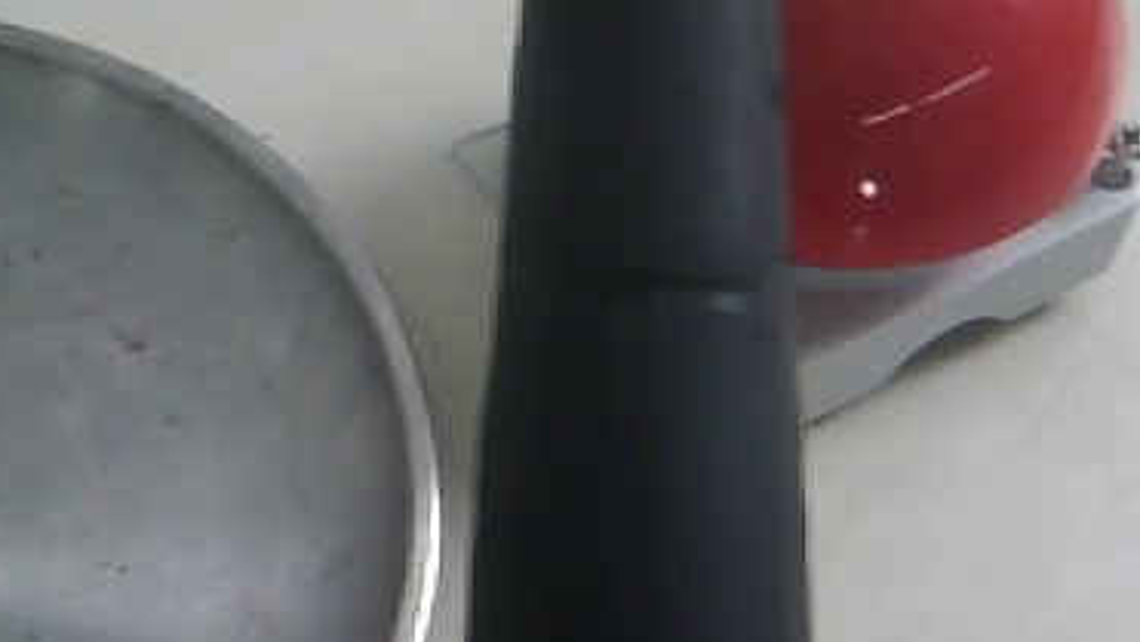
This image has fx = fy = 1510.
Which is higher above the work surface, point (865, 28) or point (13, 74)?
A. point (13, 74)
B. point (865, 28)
B.
